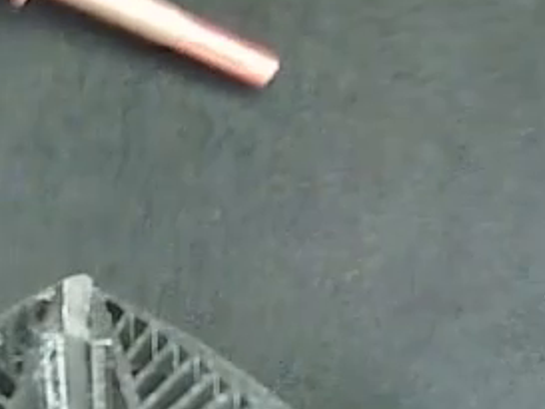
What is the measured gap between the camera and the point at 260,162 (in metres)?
0.242

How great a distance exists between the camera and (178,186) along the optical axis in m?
0.241

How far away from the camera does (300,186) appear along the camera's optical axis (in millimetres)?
246

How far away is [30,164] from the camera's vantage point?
23.1 cm

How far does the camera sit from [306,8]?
9.04 inches

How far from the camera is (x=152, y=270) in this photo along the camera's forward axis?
0.815 ft

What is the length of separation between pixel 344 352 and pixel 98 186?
8.8cm

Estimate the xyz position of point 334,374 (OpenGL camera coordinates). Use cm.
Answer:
(1.8, -5.0, -27.0)

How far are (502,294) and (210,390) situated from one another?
0.584 ft

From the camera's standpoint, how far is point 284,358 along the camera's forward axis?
10.45 inches

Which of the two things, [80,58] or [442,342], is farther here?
[442,342]

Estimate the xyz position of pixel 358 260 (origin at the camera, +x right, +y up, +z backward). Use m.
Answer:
(0.024, -0.016, -0.257)

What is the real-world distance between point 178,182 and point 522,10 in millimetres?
99

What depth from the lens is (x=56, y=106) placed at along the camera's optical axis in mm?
227

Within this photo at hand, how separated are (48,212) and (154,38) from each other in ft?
0.181

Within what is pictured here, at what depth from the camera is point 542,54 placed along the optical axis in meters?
0.244

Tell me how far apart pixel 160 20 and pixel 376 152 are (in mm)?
69

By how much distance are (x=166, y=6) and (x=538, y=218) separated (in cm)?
12.0

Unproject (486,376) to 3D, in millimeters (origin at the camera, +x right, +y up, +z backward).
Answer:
(63, -51, -279)
